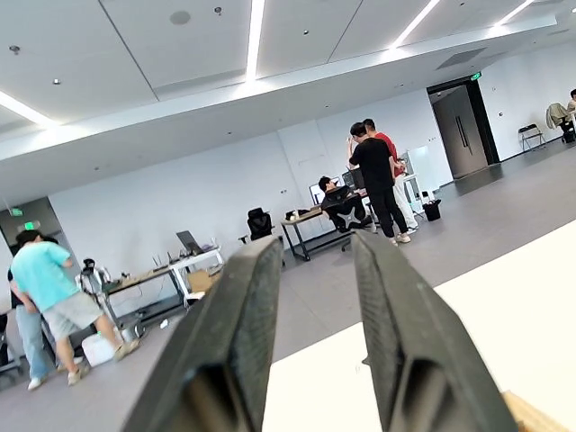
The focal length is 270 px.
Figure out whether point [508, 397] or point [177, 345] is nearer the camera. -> Point [177, 345].
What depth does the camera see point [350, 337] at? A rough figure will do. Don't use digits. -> Eighteen inches.
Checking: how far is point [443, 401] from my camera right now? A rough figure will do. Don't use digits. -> Two inches.
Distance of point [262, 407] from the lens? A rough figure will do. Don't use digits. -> Three inches.
